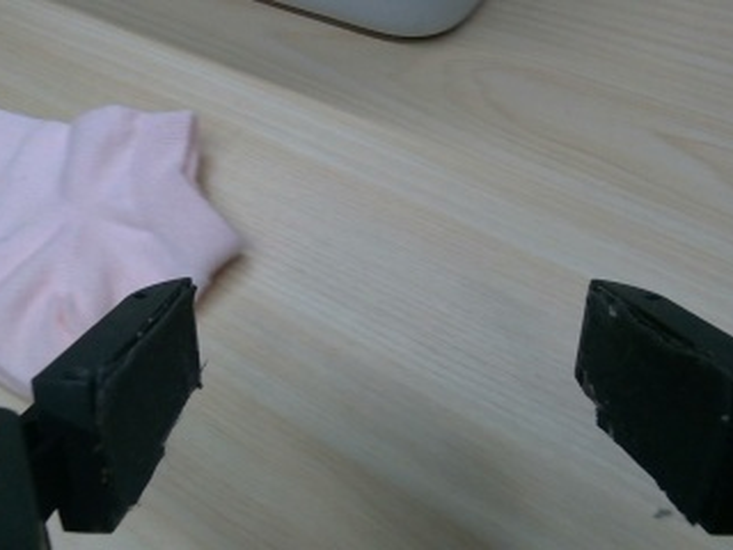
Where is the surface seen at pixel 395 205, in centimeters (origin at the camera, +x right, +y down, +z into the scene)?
(0.9, -2.4, 16.9)

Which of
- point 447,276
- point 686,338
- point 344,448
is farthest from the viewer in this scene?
point 447,276

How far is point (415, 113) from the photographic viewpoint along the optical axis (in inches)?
7.49

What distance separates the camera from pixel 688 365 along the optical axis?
0.225 ft

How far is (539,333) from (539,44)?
5.09 inches

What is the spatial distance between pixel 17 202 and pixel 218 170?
0.070 meters

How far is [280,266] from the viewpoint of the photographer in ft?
0.520

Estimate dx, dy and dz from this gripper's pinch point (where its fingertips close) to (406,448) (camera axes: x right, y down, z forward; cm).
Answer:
(0.7, 3.9, 1.9)

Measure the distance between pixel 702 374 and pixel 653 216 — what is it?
116 millimetres

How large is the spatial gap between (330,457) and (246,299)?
5.4cm

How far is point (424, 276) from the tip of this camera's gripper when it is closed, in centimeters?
4.6

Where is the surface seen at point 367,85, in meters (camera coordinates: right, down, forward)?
(0.000, -0.075, 0.198)

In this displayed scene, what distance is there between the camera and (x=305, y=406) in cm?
13.7

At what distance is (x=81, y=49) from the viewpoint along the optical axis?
0.215 metres

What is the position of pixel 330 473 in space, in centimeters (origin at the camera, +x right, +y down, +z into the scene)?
(-0.9, 5.1, 12.8)

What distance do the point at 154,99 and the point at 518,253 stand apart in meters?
0.154

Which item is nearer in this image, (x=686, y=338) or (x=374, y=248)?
(x=686, y=338)

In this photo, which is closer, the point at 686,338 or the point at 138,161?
the point at 686,338

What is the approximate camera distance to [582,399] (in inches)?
5.39

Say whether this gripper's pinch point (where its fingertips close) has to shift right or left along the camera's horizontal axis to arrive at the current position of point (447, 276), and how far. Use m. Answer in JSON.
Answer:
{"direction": "right", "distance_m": 0.021}

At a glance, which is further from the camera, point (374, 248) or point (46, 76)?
point (46, 76)

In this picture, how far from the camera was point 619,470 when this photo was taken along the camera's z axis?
0.128 meters

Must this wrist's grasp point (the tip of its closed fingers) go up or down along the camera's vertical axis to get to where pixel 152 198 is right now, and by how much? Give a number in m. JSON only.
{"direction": "up", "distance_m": 0.032}

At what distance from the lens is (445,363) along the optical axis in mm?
143

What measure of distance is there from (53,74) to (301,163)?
0.123m

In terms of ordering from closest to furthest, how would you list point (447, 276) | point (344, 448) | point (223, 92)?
1. point (344, 448)
2. point (447, 276)
3. point (223, 92)

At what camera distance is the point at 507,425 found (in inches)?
5.27
